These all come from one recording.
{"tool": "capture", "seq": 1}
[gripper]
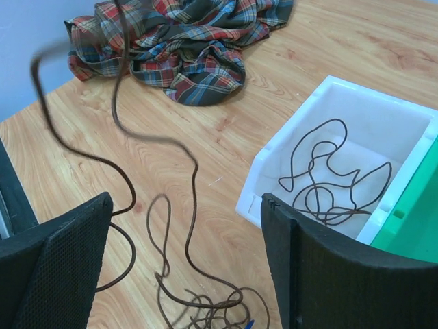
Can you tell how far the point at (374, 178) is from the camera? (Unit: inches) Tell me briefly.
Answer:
Roughly 13.4 inches.
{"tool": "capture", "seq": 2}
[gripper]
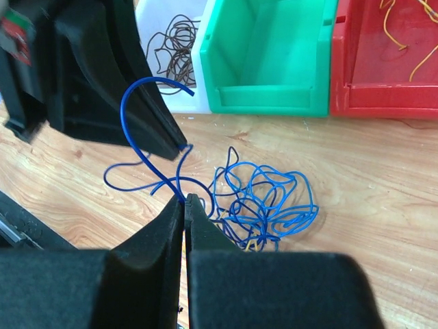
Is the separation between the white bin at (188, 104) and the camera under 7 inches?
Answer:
Nope.
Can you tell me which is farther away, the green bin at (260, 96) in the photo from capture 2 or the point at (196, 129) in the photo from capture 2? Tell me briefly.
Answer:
It's the point at (196, 129) in the photo from capture 2.
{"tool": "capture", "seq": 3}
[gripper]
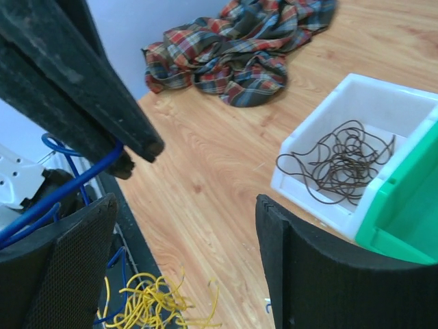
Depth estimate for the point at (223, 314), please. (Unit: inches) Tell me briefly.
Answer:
I'd estimate 14.0 inches.
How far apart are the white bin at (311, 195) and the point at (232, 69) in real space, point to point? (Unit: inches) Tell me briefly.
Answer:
About 12.9 inches apart.
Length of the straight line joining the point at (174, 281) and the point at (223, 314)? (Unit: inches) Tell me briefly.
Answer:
About 3.2 inches, straight-line.
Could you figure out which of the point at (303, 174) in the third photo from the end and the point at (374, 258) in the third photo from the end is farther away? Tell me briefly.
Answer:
It would be the point at (303, 174) in the third photo from the end.
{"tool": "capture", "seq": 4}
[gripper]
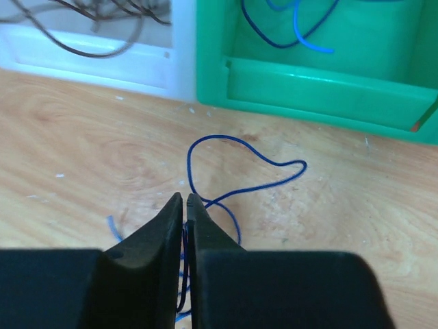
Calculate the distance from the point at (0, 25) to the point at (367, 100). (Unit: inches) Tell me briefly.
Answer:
My estimate is 7.2 inches.
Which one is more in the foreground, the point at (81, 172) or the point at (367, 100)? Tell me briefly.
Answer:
Closer: the point at (367, 100)
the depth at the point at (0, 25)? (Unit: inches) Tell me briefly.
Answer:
5.6 inches.
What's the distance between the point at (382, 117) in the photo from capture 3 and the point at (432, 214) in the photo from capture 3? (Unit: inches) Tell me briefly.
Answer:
Just about 5.3 inches.
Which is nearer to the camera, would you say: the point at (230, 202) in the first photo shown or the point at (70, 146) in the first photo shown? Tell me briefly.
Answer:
Looks like the point at (230, 202) in the first photo shown.
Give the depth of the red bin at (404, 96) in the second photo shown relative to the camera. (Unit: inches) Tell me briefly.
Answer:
Roughly 9.3 inches.
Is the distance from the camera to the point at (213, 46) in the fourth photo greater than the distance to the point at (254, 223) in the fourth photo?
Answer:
Nope.
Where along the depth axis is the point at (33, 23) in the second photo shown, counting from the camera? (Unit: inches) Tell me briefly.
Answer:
About 4.1 inches.
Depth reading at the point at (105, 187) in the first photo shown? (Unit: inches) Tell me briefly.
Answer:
I'd estimate 15.5 inches.
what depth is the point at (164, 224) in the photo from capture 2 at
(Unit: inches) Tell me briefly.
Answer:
Looks like 4.0 inches.
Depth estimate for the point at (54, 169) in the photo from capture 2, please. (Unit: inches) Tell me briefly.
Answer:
I'd estimate 17.8 inches.
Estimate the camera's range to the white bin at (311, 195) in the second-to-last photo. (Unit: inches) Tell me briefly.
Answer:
It's roughly 14.1 inches from the lens.
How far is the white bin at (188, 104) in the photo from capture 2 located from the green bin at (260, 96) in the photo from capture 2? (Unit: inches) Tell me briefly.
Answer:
My estimate is 3.4 inches.
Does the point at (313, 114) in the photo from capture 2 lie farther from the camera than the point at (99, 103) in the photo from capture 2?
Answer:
Yep.
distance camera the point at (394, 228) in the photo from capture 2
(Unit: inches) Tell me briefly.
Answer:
9.6 inches from the camera.
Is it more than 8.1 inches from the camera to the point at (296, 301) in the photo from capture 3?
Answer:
Nope.
